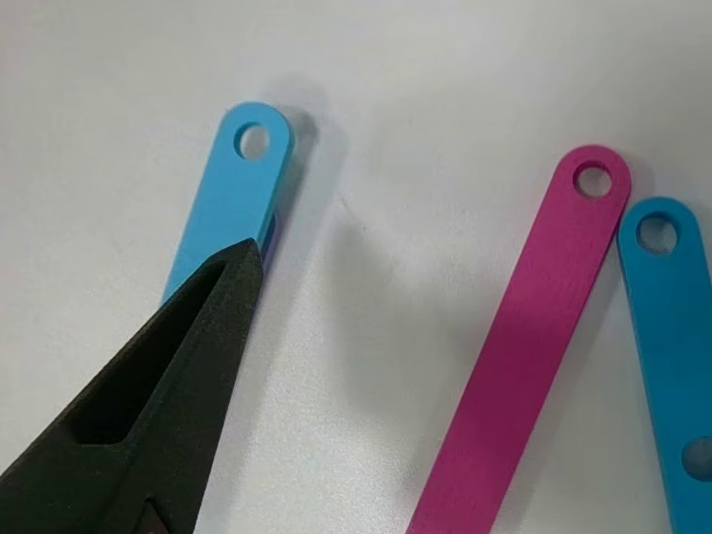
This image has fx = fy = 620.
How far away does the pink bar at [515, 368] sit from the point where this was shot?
136 millimetres
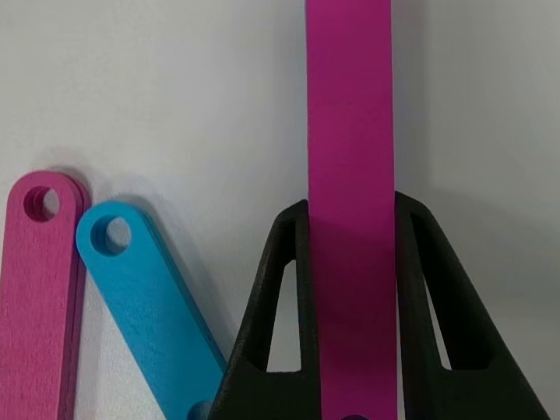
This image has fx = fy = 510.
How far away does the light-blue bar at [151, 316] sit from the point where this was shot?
123 millimetres
